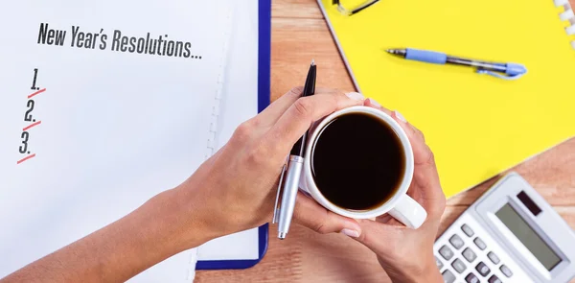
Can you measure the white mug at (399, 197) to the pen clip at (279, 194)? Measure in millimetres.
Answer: Around 92 millimetres.
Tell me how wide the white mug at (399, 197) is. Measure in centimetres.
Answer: Around 7.8 centimetres.
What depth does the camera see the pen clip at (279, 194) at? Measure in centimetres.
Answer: Around 42.8 centimetres.
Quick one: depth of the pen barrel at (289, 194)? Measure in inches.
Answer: Around 16.1 inches.
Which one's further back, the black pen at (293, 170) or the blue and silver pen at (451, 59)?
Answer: The blue and silver pen.
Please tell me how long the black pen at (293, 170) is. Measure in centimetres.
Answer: Around 13.2 centimetres.
